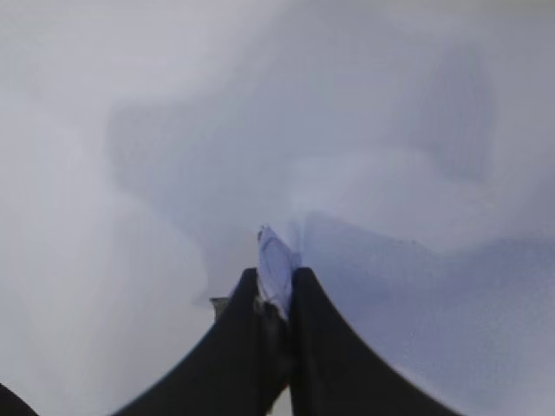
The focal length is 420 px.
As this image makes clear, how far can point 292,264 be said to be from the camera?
0.410ft

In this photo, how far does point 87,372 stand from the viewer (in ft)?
0.54

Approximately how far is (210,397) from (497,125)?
0.287 ft

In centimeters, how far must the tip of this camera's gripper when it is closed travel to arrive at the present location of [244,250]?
1.5

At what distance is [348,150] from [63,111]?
0.285 ft

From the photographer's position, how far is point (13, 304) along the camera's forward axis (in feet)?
0.53

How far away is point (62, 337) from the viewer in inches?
6.37

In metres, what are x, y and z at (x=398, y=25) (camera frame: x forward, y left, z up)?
(0.102, -0.028, 0.039)

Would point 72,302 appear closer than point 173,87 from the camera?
No

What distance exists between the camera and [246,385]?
0.07 meters

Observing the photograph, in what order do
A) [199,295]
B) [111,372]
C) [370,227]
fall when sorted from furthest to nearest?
[111,372] > [199,295] > [370,227]

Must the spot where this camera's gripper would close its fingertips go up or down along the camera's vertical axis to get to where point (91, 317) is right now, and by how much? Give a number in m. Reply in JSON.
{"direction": "down", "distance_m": 0.020}

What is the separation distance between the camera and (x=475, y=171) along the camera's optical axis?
4.23 inches

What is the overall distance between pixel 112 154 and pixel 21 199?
0.04 metres

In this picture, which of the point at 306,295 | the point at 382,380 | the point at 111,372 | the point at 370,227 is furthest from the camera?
the point at 111,372

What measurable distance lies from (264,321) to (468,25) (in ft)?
0.27

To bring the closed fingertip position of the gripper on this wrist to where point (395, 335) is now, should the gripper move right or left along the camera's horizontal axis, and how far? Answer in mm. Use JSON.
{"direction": "right", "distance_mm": 36}

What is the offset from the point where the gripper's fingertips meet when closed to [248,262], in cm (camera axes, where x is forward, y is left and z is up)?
(1.1, 0.8, 0.4)

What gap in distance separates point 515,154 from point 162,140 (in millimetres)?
94

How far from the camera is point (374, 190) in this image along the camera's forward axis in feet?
0.38

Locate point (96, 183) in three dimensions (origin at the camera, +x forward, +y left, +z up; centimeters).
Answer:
(13.6, 5.8, 0.3)

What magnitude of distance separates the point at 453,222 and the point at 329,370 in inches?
2.36

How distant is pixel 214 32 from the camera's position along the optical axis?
0.369 ft

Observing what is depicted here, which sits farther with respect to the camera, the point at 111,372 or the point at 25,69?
the point at 111,372

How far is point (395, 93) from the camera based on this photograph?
106 millimetres

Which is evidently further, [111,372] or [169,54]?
[111,372]

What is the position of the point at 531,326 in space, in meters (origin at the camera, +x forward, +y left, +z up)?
(0.116, -0.068, -0.036)
